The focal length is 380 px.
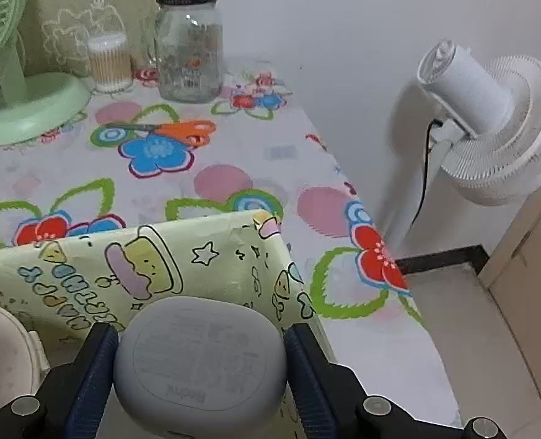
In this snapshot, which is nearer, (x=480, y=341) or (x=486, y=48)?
(x=486, y=48)

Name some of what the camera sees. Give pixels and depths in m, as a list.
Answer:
- grey rounded earbud case (201, 373): 0.098 m
- white floor fan (496, 122): 0.525 m

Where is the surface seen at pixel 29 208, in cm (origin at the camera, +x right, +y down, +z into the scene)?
(-22.0, -1.2, 30.1)

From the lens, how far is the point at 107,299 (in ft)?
0.600

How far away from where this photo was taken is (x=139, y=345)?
10.1 centimetres

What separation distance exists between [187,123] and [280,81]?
174mm

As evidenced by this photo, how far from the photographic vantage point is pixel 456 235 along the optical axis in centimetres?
116.3

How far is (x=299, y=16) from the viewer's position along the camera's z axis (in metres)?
0.544

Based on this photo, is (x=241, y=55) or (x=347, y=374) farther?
(x=241, y=55)

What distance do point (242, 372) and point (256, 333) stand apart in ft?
0.043

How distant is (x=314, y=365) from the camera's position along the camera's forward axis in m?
0.094

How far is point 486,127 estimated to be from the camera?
539 mm

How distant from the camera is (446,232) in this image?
1.138m

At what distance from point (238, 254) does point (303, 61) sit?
0.501m

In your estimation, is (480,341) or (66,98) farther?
(480,341)

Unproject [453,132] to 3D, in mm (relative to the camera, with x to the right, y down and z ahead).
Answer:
(312, -146, 579)

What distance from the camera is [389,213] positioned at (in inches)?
36.65

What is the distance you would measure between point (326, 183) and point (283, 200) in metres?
0.051
